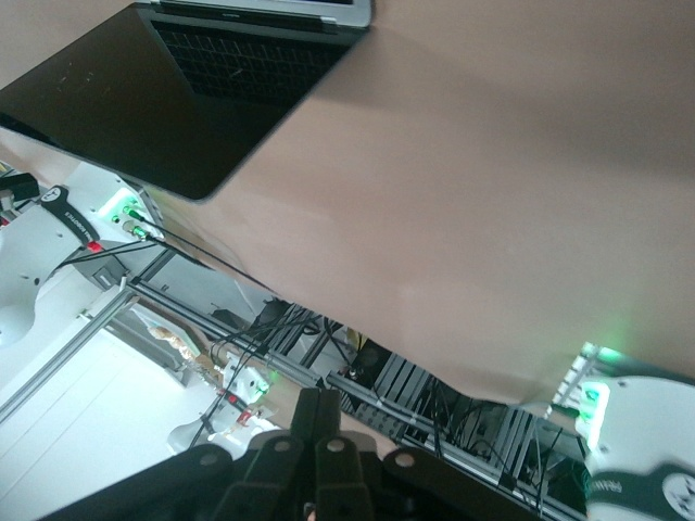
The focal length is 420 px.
Looking at this photo, would you say the laptop screen at pixel (185, 98) is nearer to the camera than the spot at pixel (384, 74)? Return JSON. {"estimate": true}
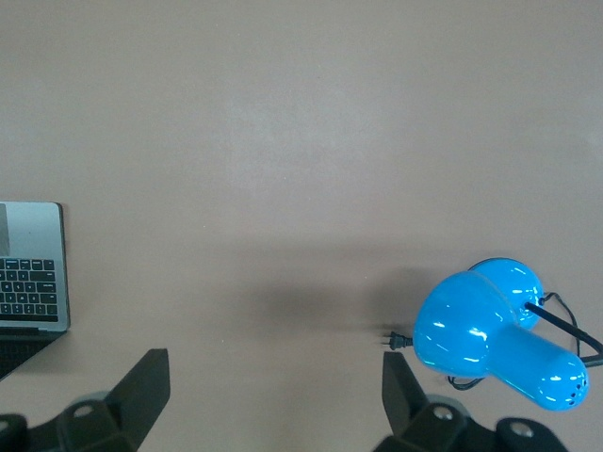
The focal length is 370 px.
Looking at this photo, would you say the spot at pixel (578, 435) is nearer to the camera than the blue desk lamp at pixel (500, 333)? Return JSON. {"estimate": false}
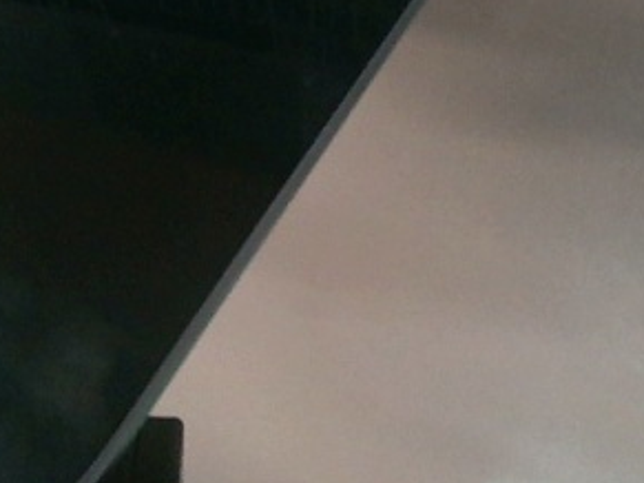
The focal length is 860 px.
Looking at this photo, would you say the spot at pixel (408, 5) is nearer to the camera than the spot at pixel (614, 404)? Return JSON. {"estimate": true}
